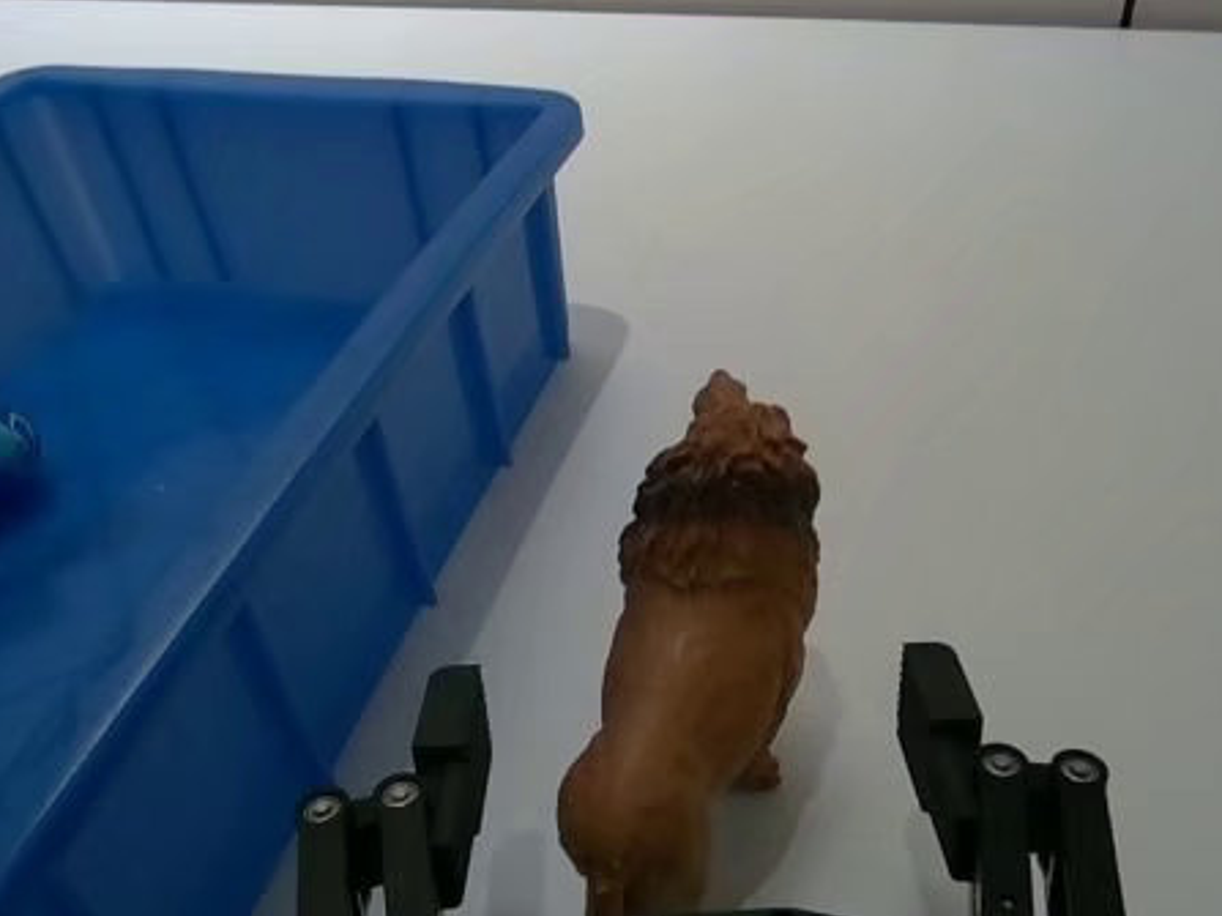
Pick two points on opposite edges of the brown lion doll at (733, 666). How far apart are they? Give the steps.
Actual span: about 3.2 cm
Endpoints: (613, 637), (799, 683)
Span in the image = sqrt((799 - 613)^2 + (683 - 637)^2) = 192 px
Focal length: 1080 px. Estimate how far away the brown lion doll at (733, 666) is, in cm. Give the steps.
Distance from the camera = focal length * actual span / span in the image = 1080 * 3.2 / 192 = 18.0 cm
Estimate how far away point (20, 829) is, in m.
0.12
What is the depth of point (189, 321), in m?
0.33
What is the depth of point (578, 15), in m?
0.53
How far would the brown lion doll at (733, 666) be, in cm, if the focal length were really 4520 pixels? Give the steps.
Distance from the camera = focal length * actual span / span in the image = 4520 * 3.2 / 192 = 75.3 cm
